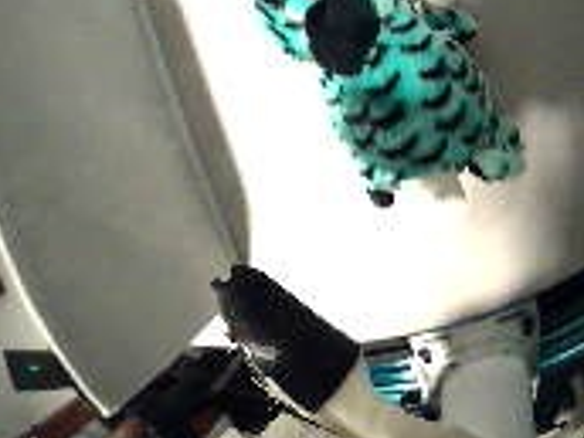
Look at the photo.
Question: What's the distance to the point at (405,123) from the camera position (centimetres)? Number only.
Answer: 7.7

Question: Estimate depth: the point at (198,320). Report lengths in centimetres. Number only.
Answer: 18.6

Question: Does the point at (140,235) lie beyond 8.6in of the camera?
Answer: no

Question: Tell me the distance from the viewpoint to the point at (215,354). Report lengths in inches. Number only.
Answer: 32.5

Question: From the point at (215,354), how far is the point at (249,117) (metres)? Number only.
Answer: 0.882

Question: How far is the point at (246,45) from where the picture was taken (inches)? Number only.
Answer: 6.1

